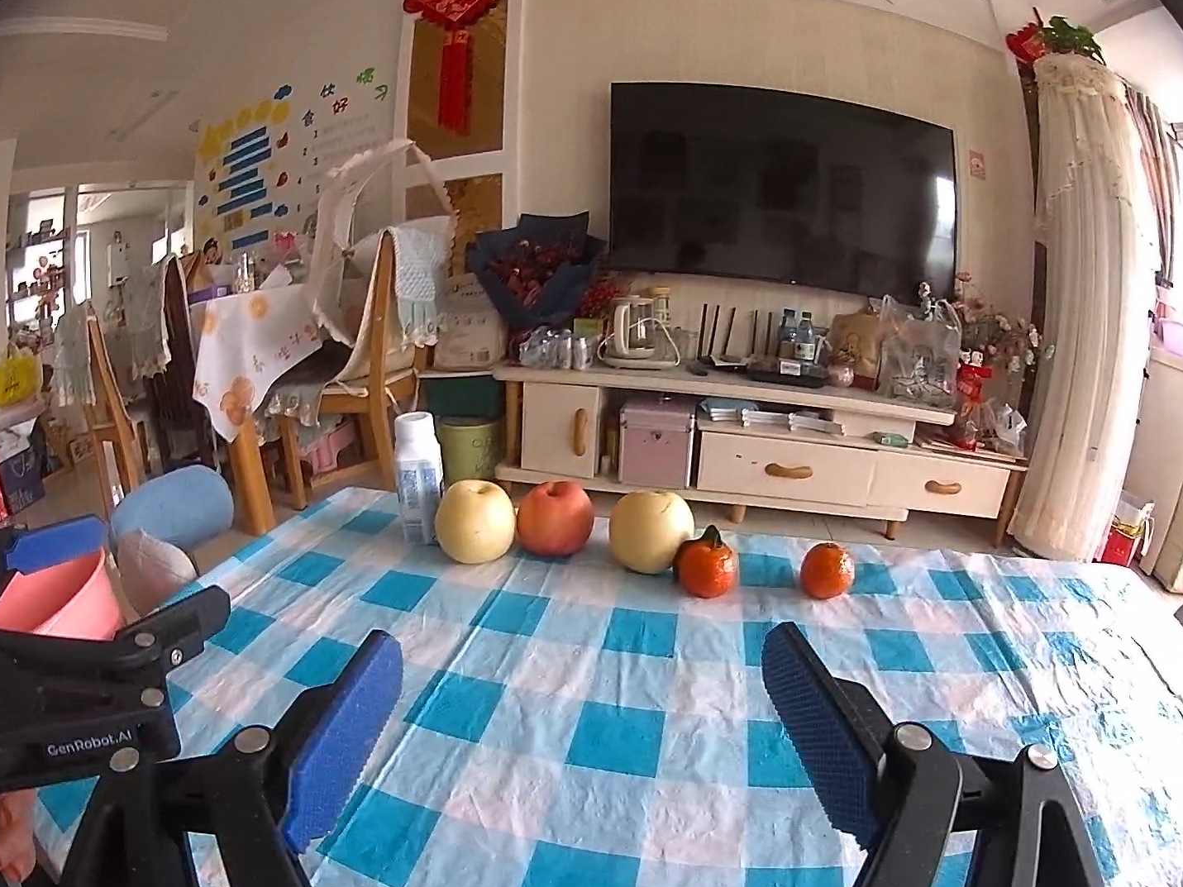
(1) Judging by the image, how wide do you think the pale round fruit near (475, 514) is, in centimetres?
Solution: roughly 7.7 cm
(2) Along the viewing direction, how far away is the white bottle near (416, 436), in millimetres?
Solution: The camera is 475 mm from the white bottle near (416, 436).
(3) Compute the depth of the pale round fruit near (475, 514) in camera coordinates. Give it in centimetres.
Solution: Approximately 45.7 cm.
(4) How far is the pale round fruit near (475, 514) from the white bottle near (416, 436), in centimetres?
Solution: Somewhere around 10.1 cm.
